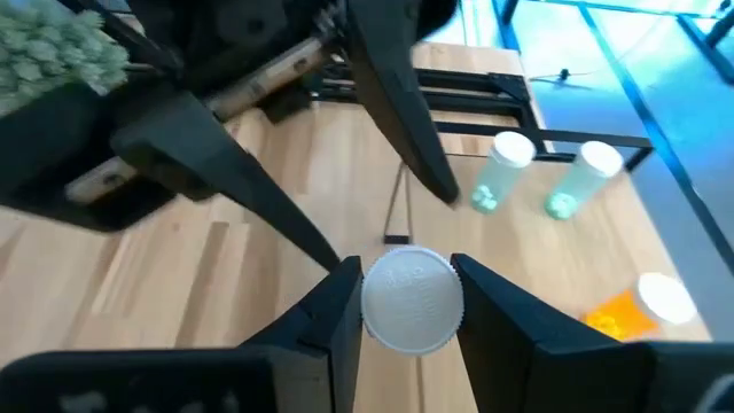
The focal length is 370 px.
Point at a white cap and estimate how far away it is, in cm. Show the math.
Pixel: (411, 287)
Edges: (412, 246), (412, 355)
Size in the image = 355 − 246 = 109 px
Physical size ≈ 2.6 cm
Depth = focal length × physical size / size in the image = 370 × 2.6 / 109 = 8.8 cm
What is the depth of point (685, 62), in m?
2.392
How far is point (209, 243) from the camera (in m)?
0.408
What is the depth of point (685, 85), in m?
2.248
